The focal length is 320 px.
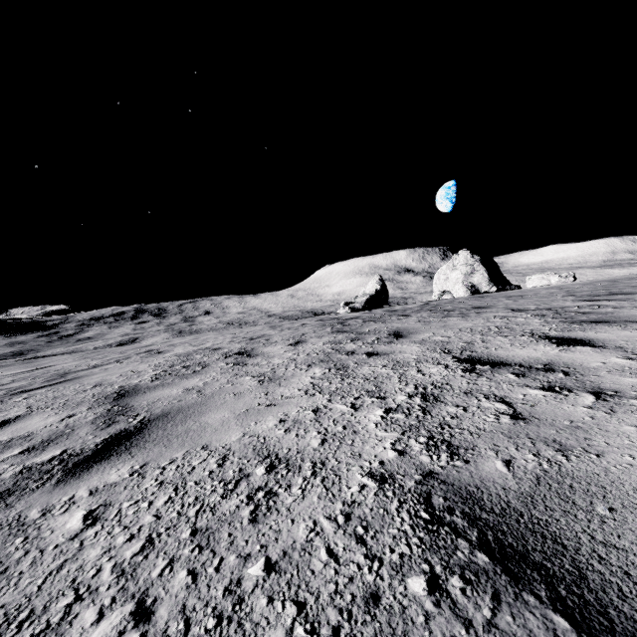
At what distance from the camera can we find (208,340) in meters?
10.2

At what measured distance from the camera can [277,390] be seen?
3.11 metres

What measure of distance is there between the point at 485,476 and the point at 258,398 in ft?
6.27

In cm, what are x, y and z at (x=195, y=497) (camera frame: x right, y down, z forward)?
(-59, 86, 153)

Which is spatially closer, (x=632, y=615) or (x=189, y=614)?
(x=632, y=615)

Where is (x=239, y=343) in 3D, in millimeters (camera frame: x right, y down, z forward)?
(-1814, 582, 7301)

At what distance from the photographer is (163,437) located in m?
2.34

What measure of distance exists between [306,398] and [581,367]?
215 centimetres

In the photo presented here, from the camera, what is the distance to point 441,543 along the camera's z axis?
1.04 m

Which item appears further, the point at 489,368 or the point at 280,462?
the point at 489,368

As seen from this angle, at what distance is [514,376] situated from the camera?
2459mm

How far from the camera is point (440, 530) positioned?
3.60ft

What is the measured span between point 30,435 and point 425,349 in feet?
13.1

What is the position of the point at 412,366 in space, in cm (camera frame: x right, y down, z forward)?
(94, 48, 319)

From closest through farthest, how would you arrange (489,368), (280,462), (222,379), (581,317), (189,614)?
1. (189,614)
2. (280,462)
3. (489,368)
4. (222,379)
5. (581,317)

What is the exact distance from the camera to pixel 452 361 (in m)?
3.14

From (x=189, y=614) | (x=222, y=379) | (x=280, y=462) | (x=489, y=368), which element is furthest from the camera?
(x=222, y=379)

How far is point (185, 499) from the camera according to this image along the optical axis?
1.52 m

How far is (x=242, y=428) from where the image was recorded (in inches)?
90.0

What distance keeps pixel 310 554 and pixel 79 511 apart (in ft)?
4.07

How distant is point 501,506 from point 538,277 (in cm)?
2916

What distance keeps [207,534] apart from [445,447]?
116cm

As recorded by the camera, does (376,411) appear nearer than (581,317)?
Yes
